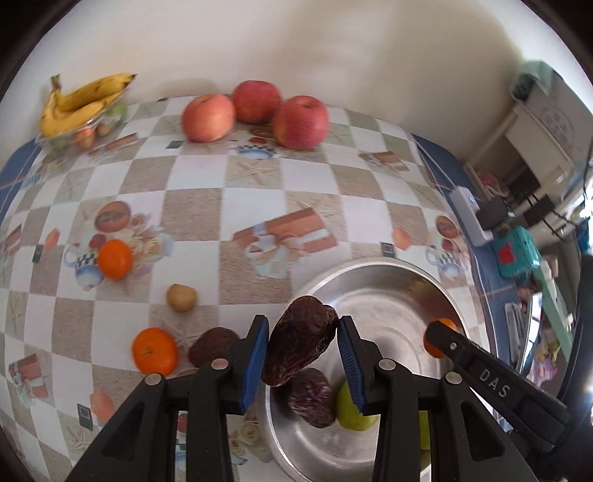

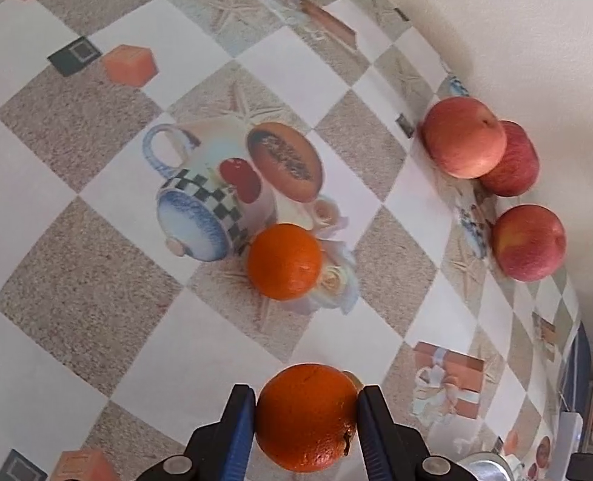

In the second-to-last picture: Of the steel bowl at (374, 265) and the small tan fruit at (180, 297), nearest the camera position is the small tan fruit.
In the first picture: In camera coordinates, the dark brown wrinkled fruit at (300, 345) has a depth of 11.3 centimeters.
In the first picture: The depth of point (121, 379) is 13.5 centimeters.
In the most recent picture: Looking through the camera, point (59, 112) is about 15.1 centimeters away.
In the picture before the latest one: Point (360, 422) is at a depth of 14.4 centimeters.
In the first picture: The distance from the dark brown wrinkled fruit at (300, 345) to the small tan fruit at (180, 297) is 11.1 centimeters.
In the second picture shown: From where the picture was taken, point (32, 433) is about 11.2 centimeters away.
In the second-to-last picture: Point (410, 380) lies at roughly 6.4 centimeters from the camera.
